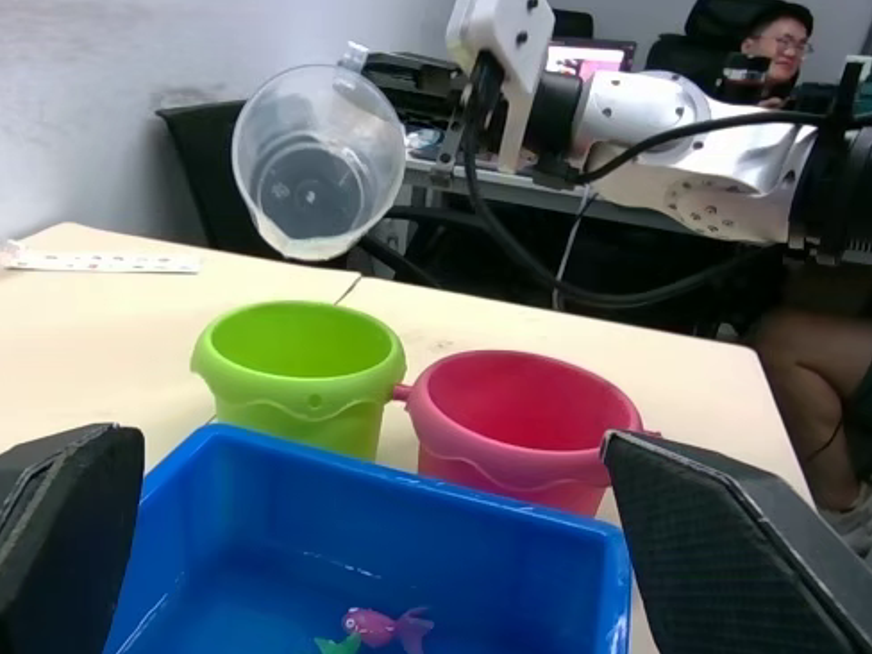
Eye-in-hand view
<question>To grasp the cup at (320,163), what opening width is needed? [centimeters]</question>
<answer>Best guess: 9.7 centimeters.</answer>
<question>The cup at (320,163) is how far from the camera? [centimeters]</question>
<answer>It's about 37.6 centimeters away.</answer>
